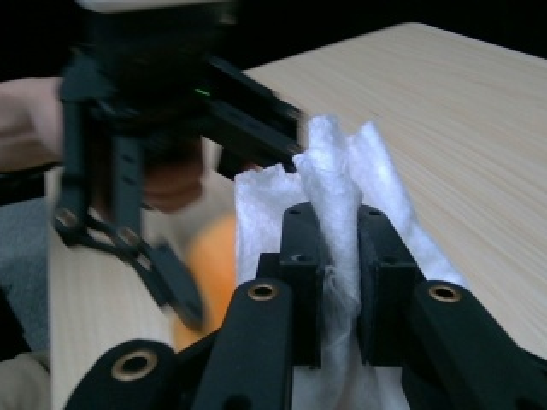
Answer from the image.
- Which is the far one, the wipe at (341, 193) or the point at (274, 108)?
- The point at (274, 108).
- Estimate the true distance between the point at (511, 272) and the wipe at (341, 193).
- About 200 mm.
- quick q: the point at (351, 253) under 130 mm from the cam?
- Yes.
- Let me know the depth of the point at (535, 166).
- About 307 mm.
- Between the point at (423, 99) and the point at (511, 272), which is further from where the shot was taken?
- The point at (423, 99).
